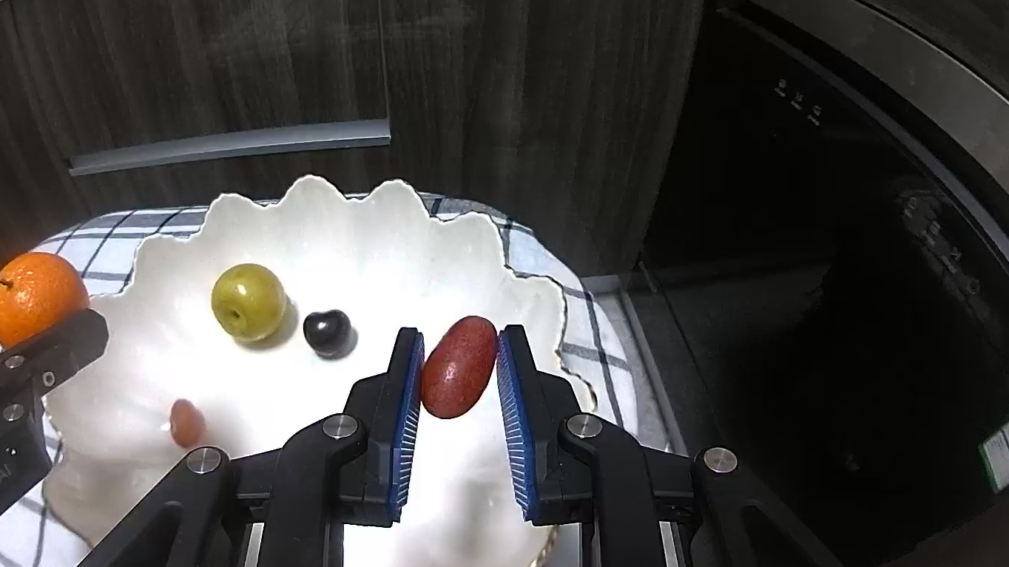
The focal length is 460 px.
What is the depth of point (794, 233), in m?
0.365
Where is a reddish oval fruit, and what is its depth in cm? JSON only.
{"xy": [458, 378], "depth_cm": 10.4}
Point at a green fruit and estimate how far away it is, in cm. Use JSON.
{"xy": [248, 301], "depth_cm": 24.5}
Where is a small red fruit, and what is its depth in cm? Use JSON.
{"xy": [188, 422], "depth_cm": 20.5}
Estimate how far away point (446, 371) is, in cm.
10.5
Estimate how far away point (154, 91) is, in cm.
52.6
